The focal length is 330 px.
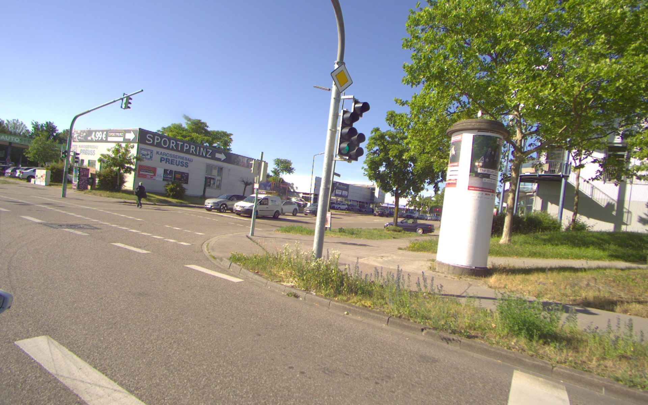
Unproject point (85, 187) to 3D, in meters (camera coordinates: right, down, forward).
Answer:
(-21.71, -2.08, 30.10)

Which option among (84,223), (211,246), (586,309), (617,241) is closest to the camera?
(586,309)

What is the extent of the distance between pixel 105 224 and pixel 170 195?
73.8ft

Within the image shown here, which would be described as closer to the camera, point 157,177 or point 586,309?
point 586,309

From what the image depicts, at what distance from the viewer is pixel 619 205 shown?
26.1 meters

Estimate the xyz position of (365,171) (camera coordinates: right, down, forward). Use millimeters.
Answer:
(3040, -2940, 25724)

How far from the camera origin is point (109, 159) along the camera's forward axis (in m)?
29.4

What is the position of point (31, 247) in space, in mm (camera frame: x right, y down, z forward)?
(-6096, 727, 6902)

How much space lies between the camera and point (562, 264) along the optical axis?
12.0m

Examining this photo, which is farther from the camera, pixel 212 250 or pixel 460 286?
pixel 212 250

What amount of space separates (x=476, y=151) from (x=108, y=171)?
3275 cm

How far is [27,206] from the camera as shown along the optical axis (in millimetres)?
15466

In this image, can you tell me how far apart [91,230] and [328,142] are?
8891mm

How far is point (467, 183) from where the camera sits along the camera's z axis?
29.6ft

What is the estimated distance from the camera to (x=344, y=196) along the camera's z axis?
240ft

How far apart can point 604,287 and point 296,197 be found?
62.1m

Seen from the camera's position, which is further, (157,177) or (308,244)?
(157,177)

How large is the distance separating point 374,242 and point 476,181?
7854 millimetres

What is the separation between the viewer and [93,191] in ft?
96.9

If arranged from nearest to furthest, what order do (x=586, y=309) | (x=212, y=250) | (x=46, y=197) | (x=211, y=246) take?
1. (x=586, y=309)
2. (x=212, y=250)
3. (x=211, y=246)
4. (x=46, y=197)

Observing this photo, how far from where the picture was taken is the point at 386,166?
2579 cm

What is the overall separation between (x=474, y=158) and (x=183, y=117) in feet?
214

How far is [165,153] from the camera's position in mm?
35931
